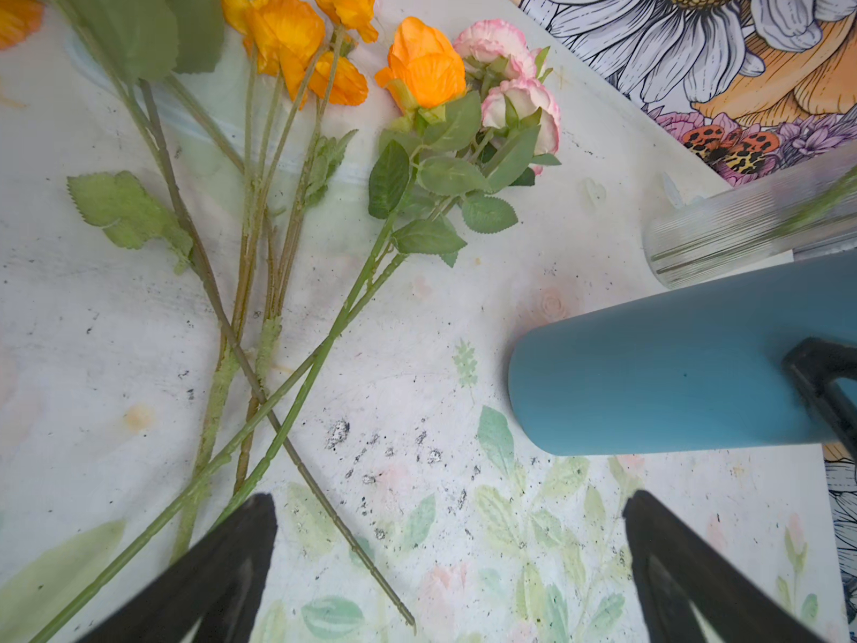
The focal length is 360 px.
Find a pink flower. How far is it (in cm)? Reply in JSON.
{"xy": [491, 38], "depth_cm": 30.8}
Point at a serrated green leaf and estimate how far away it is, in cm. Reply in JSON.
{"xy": [117, 206], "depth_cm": 18.3}
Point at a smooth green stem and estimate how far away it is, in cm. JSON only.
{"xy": [177, 88], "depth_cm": 22.4}
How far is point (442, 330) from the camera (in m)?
0.282
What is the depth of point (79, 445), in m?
0.174
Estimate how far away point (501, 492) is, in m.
0.278
